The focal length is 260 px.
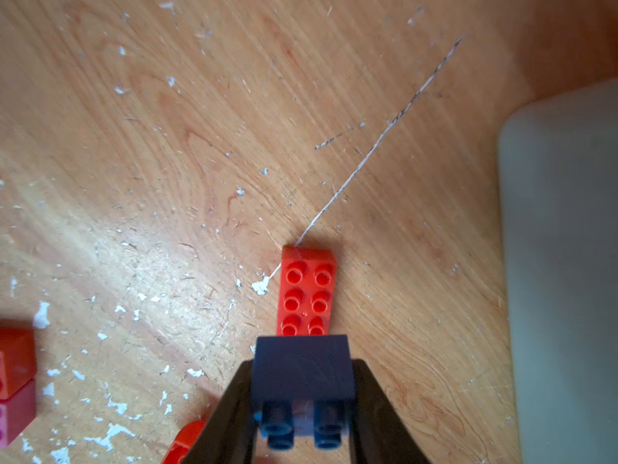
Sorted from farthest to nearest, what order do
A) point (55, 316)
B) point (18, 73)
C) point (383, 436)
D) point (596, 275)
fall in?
point (55, 316), point (18, 73), point (596, 275), point (383, 436)

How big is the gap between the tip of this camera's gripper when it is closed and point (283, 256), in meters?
0.07

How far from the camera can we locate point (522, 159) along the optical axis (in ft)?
0.44

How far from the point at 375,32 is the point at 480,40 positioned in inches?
2.32

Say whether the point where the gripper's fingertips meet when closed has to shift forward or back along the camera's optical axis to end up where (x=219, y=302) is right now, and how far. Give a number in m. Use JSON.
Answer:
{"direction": "forward", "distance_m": 0.074}

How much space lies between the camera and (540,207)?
5.12 inches

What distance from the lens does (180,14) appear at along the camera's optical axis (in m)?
0.13

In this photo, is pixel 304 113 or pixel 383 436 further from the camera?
pixel 304 113

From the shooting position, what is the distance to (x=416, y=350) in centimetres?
19.0

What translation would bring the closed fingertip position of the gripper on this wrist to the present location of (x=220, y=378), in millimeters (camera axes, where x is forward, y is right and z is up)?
(88, -62, -48)

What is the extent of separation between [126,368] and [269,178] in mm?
158

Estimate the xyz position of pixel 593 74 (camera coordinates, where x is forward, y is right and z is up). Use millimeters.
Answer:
(151, 164, 84)

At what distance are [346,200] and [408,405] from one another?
0.16m

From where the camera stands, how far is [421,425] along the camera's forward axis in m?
0.21

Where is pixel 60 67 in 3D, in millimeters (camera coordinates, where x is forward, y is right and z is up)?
(131, -131, 81)

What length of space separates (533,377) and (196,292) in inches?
8.67

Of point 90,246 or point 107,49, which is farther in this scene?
point 90,246

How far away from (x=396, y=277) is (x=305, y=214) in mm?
73

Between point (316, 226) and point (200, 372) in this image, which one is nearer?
point (316, 226)

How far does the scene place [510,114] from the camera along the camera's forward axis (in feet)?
0.50

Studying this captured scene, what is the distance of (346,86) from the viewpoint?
0.14m

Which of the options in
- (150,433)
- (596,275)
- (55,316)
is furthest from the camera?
(150,433)

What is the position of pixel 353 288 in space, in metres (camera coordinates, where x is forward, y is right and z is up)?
(0.175, 0.029, -0.035)

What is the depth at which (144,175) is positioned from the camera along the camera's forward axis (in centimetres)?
14.8

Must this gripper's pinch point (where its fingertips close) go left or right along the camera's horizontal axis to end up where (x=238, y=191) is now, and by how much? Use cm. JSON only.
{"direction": "left", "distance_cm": 4.1}

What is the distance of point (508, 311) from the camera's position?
0.18 meters

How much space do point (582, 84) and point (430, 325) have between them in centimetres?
16.2
